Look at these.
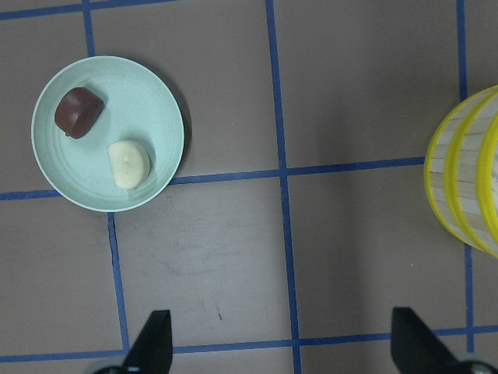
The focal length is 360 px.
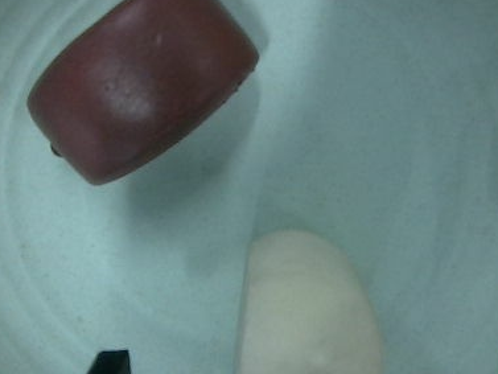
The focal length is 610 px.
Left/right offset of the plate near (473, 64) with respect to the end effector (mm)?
50 mm right
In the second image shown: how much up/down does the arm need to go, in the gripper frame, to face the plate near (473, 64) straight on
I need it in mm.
78 mm up
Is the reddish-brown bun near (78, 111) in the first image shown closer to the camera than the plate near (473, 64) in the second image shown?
no
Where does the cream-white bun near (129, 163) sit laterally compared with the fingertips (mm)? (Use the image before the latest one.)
166 mm left
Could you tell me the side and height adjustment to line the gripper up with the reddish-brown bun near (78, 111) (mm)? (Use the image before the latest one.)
229 mm left / 119 mm up
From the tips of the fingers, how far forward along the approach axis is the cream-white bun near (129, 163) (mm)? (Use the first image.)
~297 mm
